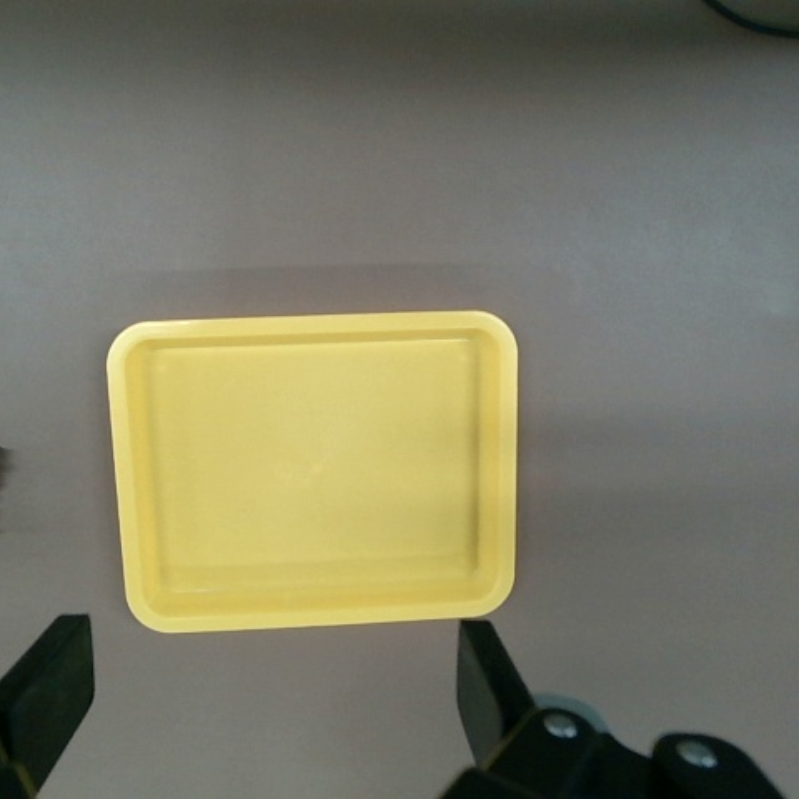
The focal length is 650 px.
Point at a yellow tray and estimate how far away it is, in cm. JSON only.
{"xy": [315, 466], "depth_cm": 56.4}
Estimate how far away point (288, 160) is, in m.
0.529
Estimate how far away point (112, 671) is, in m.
0.582
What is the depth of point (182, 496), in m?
0.562
